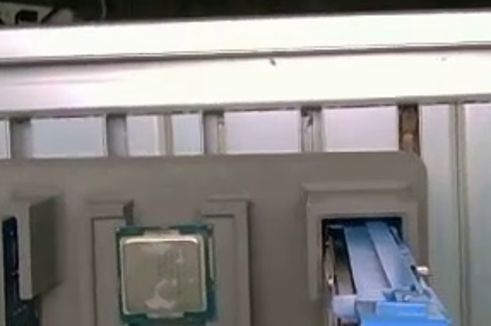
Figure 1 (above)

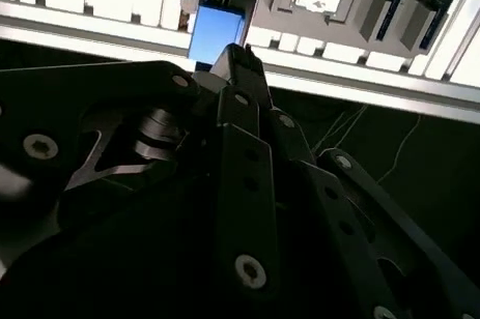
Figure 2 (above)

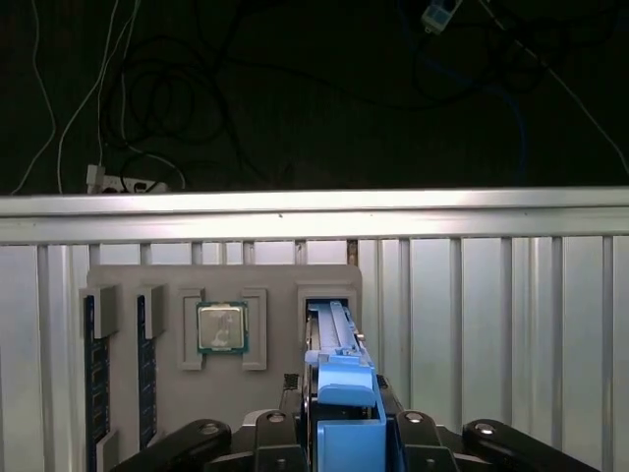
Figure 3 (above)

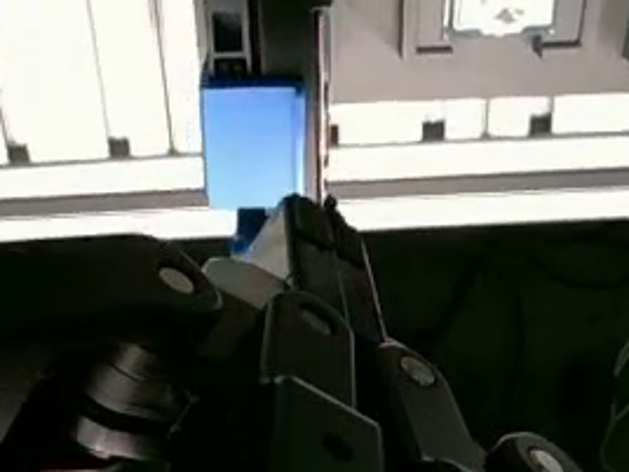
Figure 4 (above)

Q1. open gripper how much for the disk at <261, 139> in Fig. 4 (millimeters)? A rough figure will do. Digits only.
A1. 20

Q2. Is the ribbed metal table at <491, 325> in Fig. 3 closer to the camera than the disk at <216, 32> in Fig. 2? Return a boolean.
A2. False

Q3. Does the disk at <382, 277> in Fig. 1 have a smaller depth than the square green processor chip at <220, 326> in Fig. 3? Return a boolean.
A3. True

